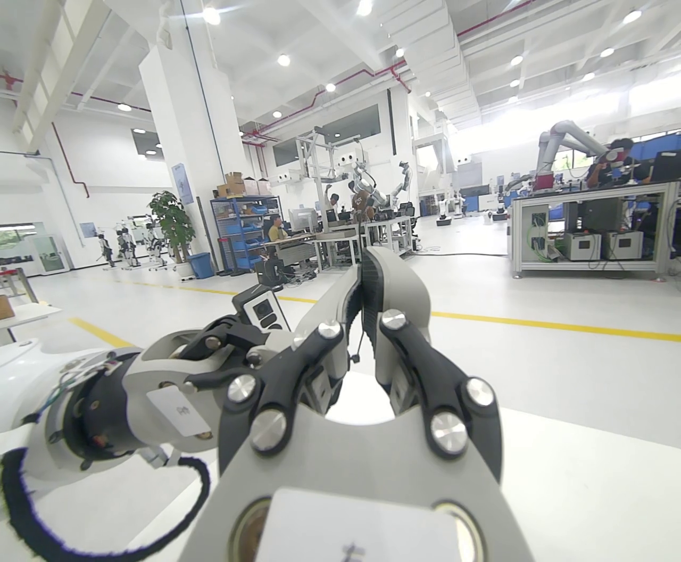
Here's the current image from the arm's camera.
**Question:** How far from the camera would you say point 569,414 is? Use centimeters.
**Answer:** about 108.8 centimeters

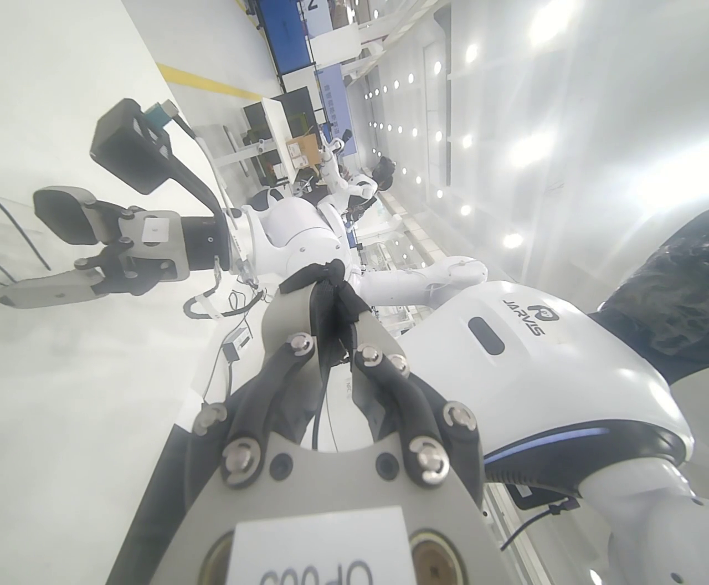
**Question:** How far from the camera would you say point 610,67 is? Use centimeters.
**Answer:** about 267.6 centimeters

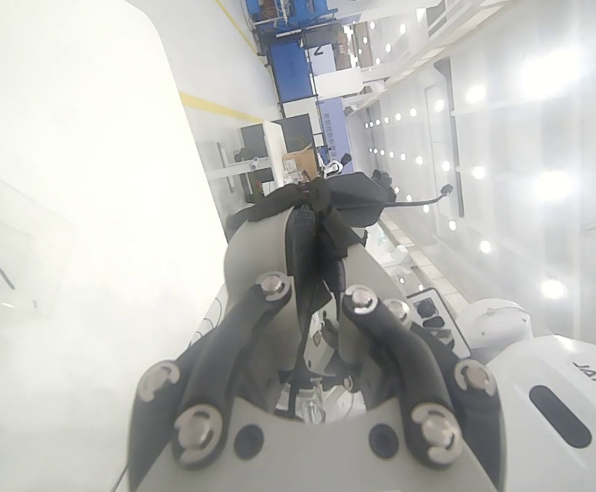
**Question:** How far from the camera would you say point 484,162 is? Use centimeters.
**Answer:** about 485.5 centimeters

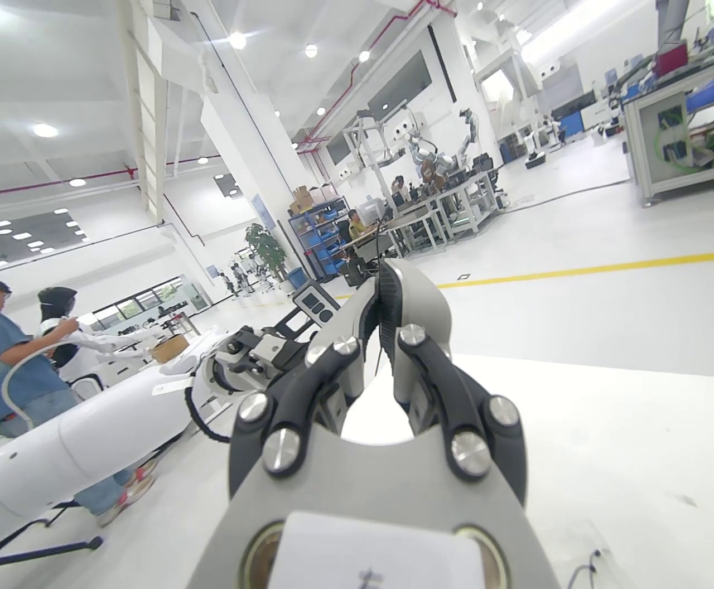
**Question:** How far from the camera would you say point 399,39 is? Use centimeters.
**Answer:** about 545.9 centimeters

